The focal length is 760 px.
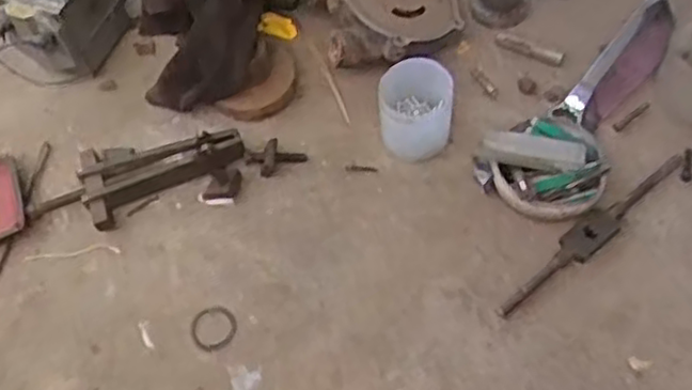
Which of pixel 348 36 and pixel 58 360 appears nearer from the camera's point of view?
pixel 58 360

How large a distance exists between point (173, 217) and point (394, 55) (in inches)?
13.94

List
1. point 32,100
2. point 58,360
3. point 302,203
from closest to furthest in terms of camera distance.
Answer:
point 58,360 < point 302,203 < point 32,100

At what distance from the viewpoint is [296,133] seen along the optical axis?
1021mm

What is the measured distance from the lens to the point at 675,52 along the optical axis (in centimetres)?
102.9

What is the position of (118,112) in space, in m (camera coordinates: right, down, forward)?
(-0.309, -0.111, 1.032)

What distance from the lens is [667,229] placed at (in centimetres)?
97.7

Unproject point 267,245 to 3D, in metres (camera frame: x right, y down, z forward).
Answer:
(-0.097, 0.062, 0.939)

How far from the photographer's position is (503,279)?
36.52 inches

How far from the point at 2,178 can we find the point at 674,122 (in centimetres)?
88.6

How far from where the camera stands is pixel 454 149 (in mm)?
1003

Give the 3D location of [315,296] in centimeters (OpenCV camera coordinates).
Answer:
(-3.6, 12.1, 90.6)

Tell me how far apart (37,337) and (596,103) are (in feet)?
2.57

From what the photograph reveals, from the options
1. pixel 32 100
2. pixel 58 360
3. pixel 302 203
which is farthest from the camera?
pixel 32 100

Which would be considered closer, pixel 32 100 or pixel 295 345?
pixel 295 345

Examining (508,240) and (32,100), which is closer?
(508,240)

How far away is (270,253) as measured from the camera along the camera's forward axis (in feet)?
3.06

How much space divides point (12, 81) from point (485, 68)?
672 mm

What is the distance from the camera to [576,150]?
0.93 meters

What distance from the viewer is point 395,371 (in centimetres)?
86.2

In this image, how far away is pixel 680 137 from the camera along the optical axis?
1.04 meters

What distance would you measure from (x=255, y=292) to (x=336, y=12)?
390mm

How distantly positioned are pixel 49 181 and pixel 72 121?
96 mm
